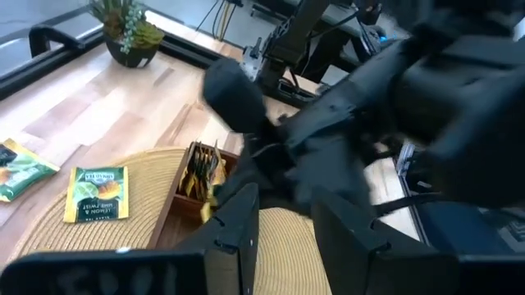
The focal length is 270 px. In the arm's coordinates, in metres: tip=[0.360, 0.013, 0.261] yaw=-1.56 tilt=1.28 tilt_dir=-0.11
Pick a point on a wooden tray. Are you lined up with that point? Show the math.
Wooden tray: pixel (179, 221)
Where the gripper would land if lowered straight down: below the image
Offset right in the image ≈ -0.041 m
Offset up in the image ≈ 0.137 m
Image right, in the arm's axes = (cos(yaw), sin(yaw)) = (cos(-1.56), sin(-1.56)) = (0.011, -1.000)
Image up, in the arm's axes = (-sin(yaw), cos(yaw)) = (1.000, 0.011)
Move = offset right × image right + offset up × image up = -0.041 × (0.011, -1.000) + 0.137 × (1.000, 0.011) = (0.137, 0.043) m
Goal = tip + move = (0.360, 0.013) + (0.137, 0.043) = (0.497, 0.056) m
Distance to move = √(0.137² + 0.043²) = 0.144 m
Lined up (within 0.02 m)? 0.144 ≥ 0.02, so no
